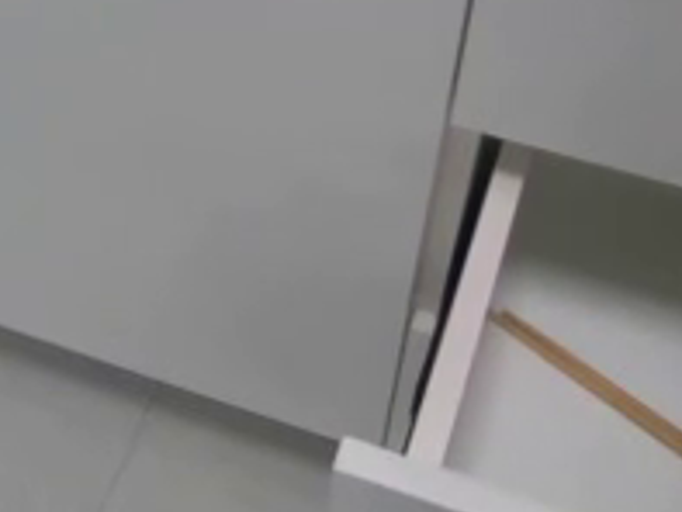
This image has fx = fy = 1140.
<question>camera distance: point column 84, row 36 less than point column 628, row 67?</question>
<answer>no</answer>
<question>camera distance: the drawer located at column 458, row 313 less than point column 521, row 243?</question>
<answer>yes</answer>
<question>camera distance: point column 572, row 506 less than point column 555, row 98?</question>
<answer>no</answer>
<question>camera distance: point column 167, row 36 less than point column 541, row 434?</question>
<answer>yes</answer>
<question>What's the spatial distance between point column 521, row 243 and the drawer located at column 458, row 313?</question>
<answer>approx. 158 mm</answer>
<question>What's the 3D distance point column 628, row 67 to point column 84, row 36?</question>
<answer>approx. 299 mm</answer>
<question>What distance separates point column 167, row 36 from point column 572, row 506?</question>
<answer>approx. 359 mm</answer>
